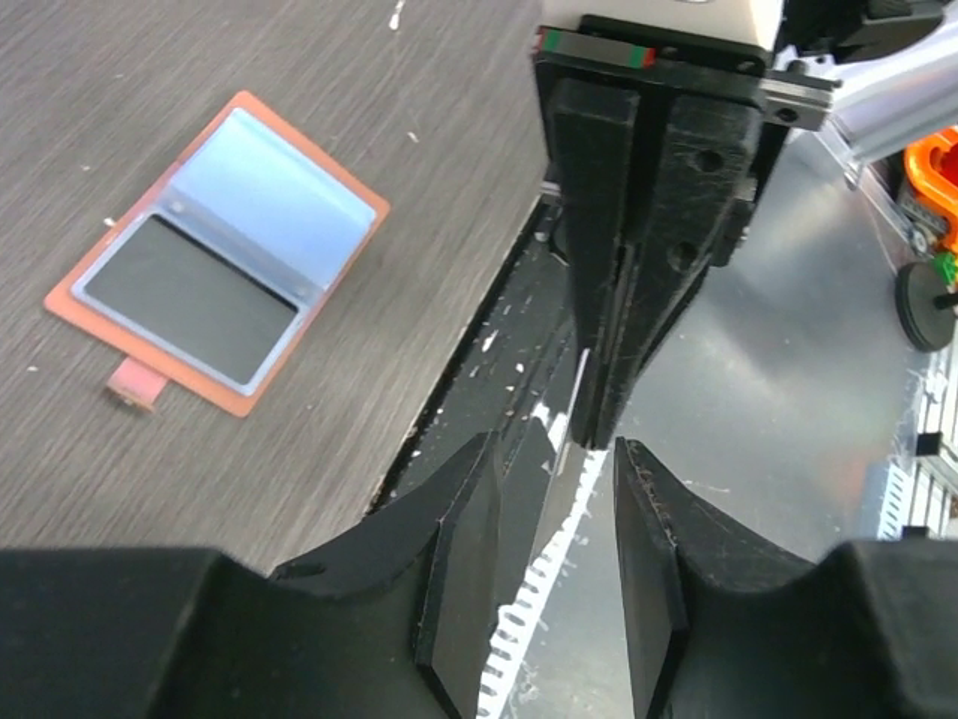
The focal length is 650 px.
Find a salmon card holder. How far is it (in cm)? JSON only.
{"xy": [202, 285], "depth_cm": 33.8}
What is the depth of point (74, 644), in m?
0.031
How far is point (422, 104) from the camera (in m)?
0.442
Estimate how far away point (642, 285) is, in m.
0.196
